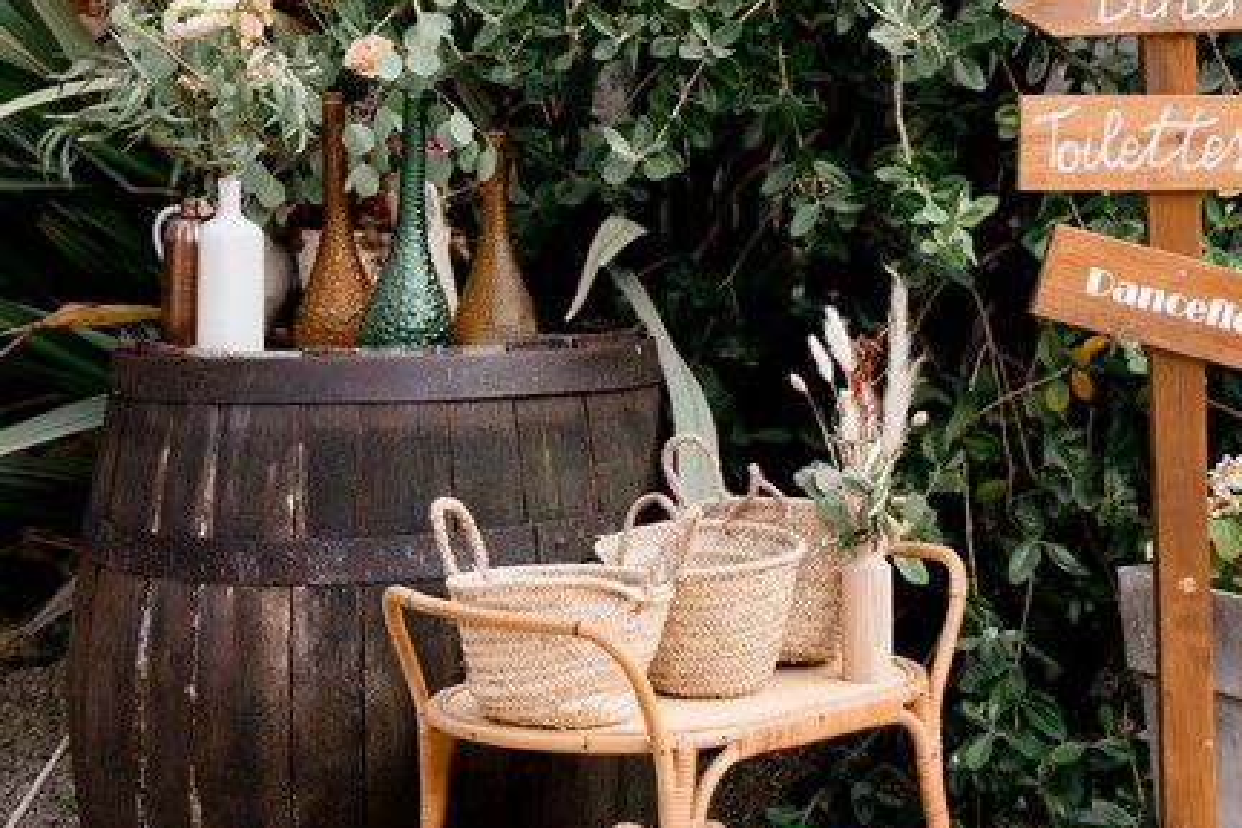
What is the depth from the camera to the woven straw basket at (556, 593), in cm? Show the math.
Edge pixels: (448, 594), (672, 594)
True size across the view ≈ 22.2 cm
Size in the image = 672 − 448 = 224 px
Focal length ≈ 2350 px
Distance = focal length × true size ÷ size in the image = 2350 × 22.2 ÷ 224 = 232.9 cm
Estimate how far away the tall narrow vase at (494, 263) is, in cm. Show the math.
Edge pixels: (499, 140), (533, 340)
True size across the view ≈ 26.8 cm
Size in the image = √((533 − 499)² + (340 − 140)²) = 203 px
Distance = focal length × true size ÷ size in the image = 2350 × 26.8 ÷ 203 = 310.2 cm
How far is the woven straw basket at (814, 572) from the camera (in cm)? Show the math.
Edge pixels: (757, 466), (797, 667)
True size across the view ≈ 22.7 cm
Size in the image = √((797 − 757)² + (667 − 466)²) = 205 px
Distance = focal length × true size ÷ size in the image = 2350 × 22.7 ÷ 205 = 260.2 cm
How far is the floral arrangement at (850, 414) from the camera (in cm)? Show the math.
Edge pixels: (833, 305), (847, 555)
True size across the view ≈ 27.3 cm
Size in the image = √((847 − 833)² + (555 − 305)²) = 250 px
Distance = focal length × true size ÷ size in the image = 2350 × 27.3 ÷ 250 = 256.6 cm
